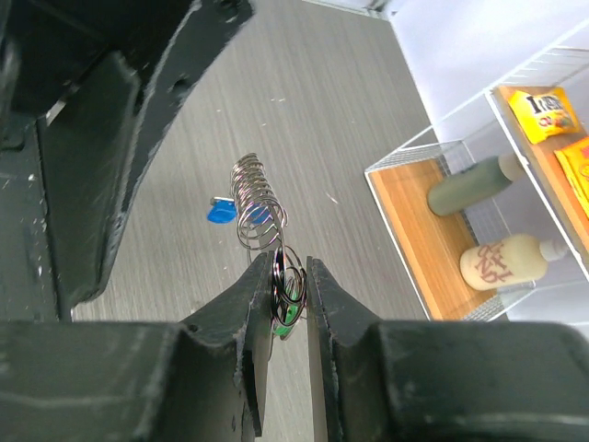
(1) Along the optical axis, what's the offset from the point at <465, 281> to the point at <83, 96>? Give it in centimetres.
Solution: About -50.7 centimeters
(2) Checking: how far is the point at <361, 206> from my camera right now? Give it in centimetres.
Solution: About 60.1 centimeters
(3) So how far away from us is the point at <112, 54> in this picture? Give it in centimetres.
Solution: About 12.6 centimeters
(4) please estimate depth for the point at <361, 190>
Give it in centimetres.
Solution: About 61.4 centimeters
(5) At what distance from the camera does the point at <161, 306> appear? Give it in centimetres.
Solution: About 40.8 centimeters
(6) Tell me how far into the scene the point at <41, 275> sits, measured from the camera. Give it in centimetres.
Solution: About 36.4 centimeters
